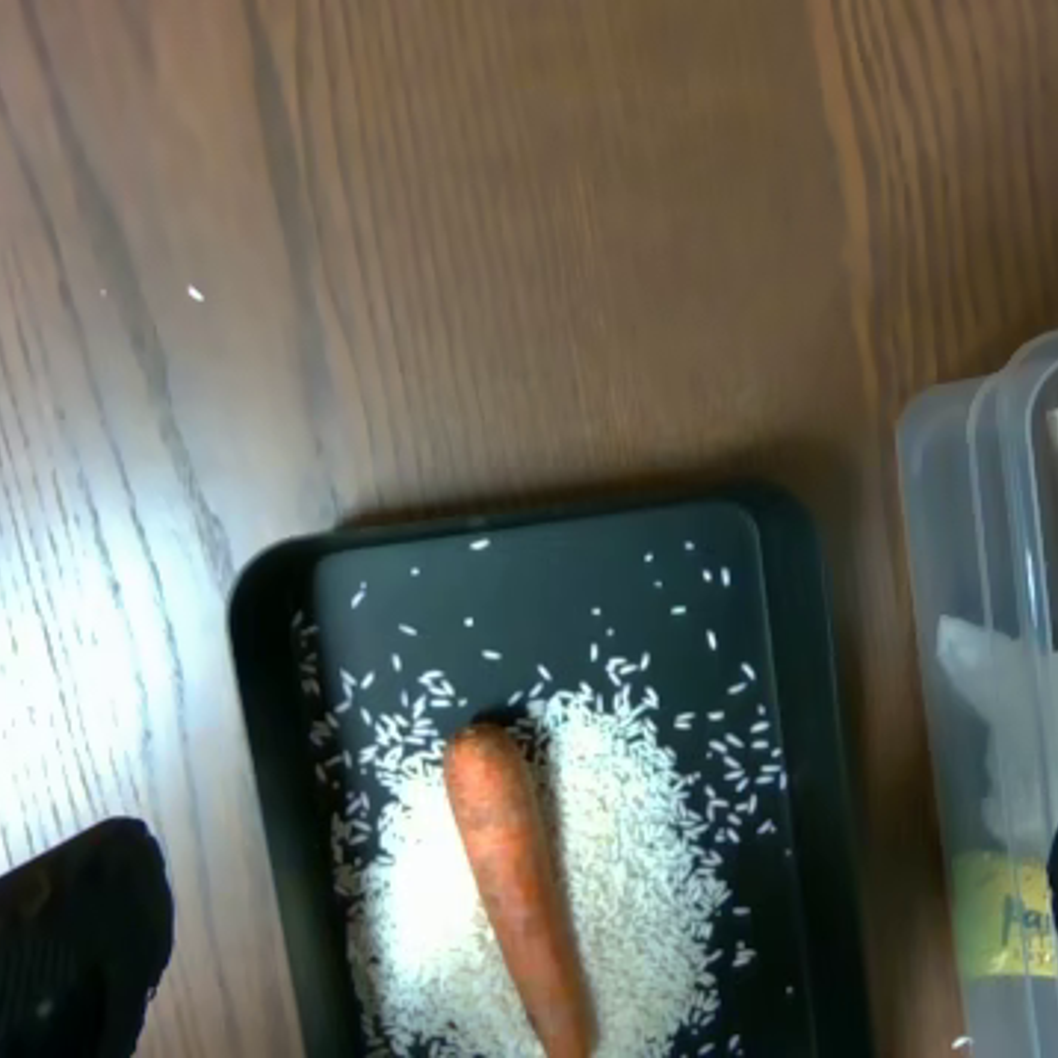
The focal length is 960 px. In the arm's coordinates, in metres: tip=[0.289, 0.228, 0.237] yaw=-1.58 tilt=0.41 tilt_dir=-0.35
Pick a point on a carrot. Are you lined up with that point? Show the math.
Carrot: pixel (489, 781)
Spot straight below the gripper: (500, 571)
Error right in the picture ~ -0.005 m
Error up in the picture ~ -0.067 m
Picture right, in the arm's axes = (cos(yaw), sin(yaw)) = (cos(-1.58), sin(-1.58)) = (-0.009, -1.000)
Picture up, in the arm's axes = (-sin(yaw), cos(yaw)) = (1.000, -0.009)
Move = error right * picture right + error up * picture up = -0.005 * (-0.009, -1.000) + (-0.067) * (1.000, -0.009) = (-0.067, 0.006) m
Target = tip + move = (0.289, 0.228) + (-0.067, 0.006) = (0.222, 0.234) m
Length of the move = sqrt((-0.067)**2 + 0.006**2) = 0.067 m
Lined up (within 0.02 m)? 0.067 >= 0.02, so no
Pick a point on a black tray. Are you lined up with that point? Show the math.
Black tray: pixel (554, 565)
Spot straight below the gripper: (500, 571)
Error right in the picture ~ 0.018 m
Error up in the picture ~ 0.001 m
Picture right, in the arm's axes = (cos(yaw), sin(yaw)) = (cos(-1.58), sin(-1.58)) = (-0.009, -1.000)
Picture up, in the arm's axes = (-sin(yaw), cos(yaw)) = (1.000, -0.009)
Move = error right * picture right + error up * picture up = 0.018 * (-0.009, -1.000) + 0.001 * (1.000, -0.009) = (0.001, -0.018) m
Target = tip + move = (0.289, 0.228) + (0.001, -0.018) = (0.290, 0.210) m
Length of the move = sqrt(0.001**2 + (-0.018)**2) = 0.018 m
Lined up (within 0.02 m)? 0.018 < 0.02, so yes
